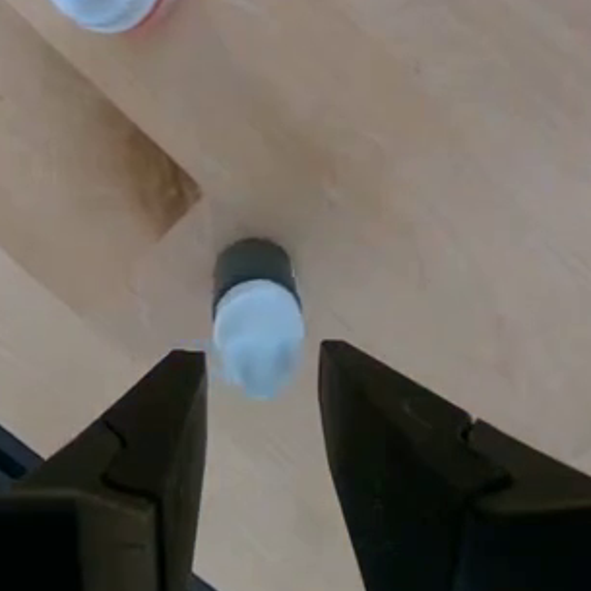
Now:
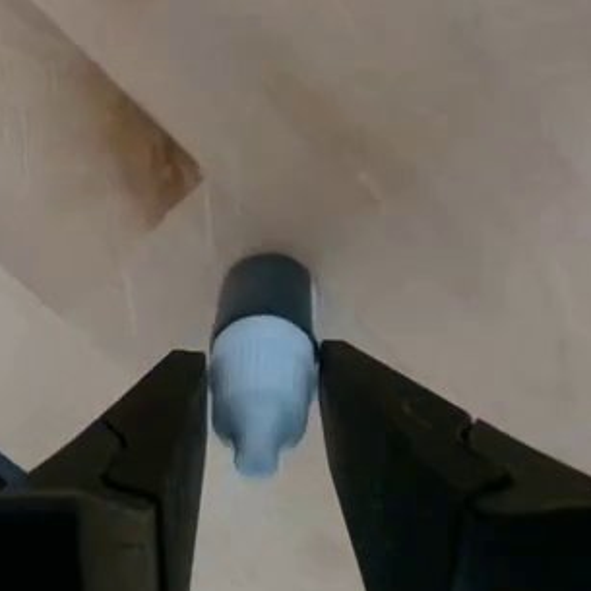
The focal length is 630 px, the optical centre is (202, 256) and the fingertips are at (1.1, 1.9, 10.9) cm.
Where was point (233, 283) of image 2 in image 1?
[224, 263]
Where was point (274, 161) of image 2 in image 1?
[260, 178]
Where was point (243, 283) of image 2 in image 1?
[232, 261]
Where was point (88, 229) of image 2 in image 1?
[105, 241]
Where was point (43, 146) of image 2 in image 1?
[68, 173]
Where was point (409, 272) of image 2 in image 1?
[373, 263]
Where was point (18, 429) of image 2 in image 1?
[36, 420]
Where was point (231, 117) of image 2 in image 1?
[225, 145]
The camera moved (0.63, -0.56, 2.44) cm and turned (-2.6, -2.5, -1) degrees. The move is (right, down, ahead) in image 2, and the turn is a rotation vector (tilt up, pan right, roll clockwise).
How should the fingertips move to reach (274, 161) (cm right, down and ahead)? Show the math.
Same point in image 1: (260, 178)
Lens distortion: small
Without the rotation = (260, 178) rotated by (2.6, 2.5, 1) degrees = (290, 150)
Parallax in x = 290 − 274 = 16 px
Pixels from centre = 290 − 202 = 88 px
Depth = (focal length × move right − pixels from centre × move ahead) ÷ parallax = (630 × 0.63 − 88 × 2.44) ÷ 16 = (396.9 − 214.72) ÷ 16 = 182.18 ÷ 16 = 11.4 cm
Right of the camera = (x − centre x) × depth ÷ focal length = (274 − 202) × 11.4 ÷ 630 = 1.3 cm
Down from the camera = (y − centre y) × depth ÷ focal length = (161 − 256) × 11.4 ÷ 630 = -1.7 cm
Offset = (right, down, depth) − fingertips = (1.3, -1.7, 11.4) − (1.1, 1.9, 10.9) = (0.2, -3.6, 0.5) cm
Is that point where the fingertips would close? no
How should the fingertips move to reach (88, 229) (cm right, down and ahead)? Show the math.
Same point in image 1: (105, 241)
Lens distortion: small
Without the rotation = (105, 241) rotated by (2.6, 2.5, 1) degrees = (133, 211)
Parallax in x = 133 − 88 = 45 px
Pixels from centre = 133 − 202 = -69 px
Depth = (focal length × move right − pixels from centre × move ahead) ÷ parallax = (630 × 0.63 − (-69) × 2.44) ÷ 45 = (396.9 − (-168.36)) ÷ 45 = 565.26 ÷ 45 = 12.6 cm
Right of the camera = (x − centre x) × depth ÷ focal length = (88 − 202) × 12.6 ÷ 630 = -2.3 cm
Down from the camera = (y − centre y) × depth ÷ focal length = (229 − 256) × 12.6 ÷ 630 = -0.5 cm
Offset = (right, down, depth) − fingertips = (-2.3, -0.5, 12.6) − (1.1, 1.9, 10.9) = (-3.4, -2.4, 1.7) cm
Is that point where the fingertips would close? no
